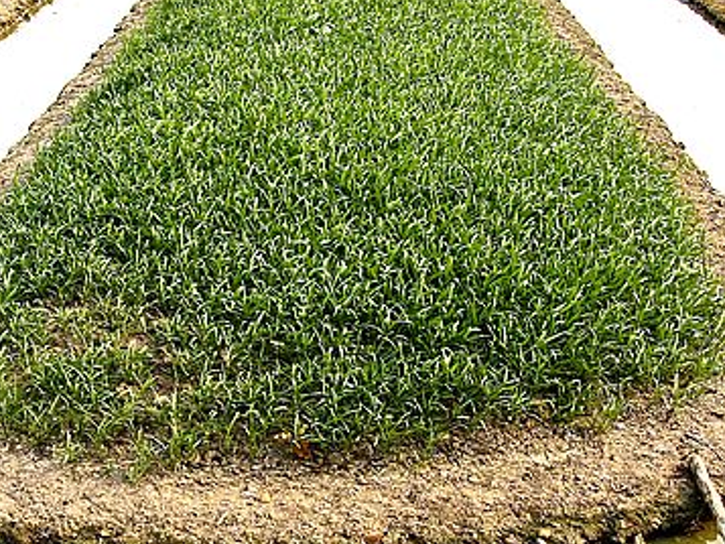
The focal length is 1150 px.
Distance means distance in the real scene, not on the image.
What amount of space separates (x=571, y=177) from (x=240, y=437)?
10.4 feet

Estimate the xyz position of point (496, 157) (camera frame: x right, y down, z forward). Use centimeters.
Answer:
(84, -71, 751)

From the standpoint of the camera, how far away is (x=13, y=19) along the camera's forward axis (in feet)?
45.5

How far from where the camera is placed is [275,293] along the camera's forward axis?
5.88 m

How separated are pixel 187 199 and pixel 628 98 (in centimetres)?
462

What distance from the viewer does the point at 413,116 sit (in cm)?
835

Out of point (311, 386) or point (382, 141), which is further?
point (382, 141)

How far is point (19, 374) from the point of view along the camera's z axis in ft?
18.1

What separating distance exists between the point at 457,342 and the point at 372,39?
18.6 feet

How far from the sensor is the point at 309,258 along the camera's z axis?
6174 millimetres

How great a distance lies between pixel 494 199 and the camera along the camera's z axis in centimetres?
688

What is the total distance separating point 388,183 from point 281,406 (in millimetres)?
2278

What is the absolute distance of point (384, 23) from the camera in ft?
36.8

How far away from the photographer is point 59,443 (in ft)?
16.6

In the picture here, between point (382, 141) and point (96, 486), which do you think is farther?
point (382, 141)

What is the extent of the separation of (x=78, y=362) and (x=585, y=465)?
2.41m

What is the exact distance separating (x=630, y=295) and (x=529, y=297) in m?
0.56

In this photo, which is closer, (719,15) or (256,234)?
(256,234)

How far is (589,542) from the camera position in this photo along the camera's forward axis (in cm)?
466

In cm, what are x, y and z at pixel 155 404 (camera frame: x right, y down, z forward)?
(-95, 61, 522)

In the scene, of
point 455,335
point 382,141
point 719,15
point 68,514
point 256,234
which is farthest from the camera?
point 719,15

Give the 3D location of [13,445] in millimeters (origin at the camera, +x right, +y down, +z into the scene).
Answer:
(-1581, 783, 5086)

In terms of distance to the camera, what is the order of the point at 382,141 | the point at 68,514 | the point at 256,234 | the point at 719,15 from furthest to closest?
the point at 719,15 > the point at 382,141 > the point at 256,234 > the point at 68,514
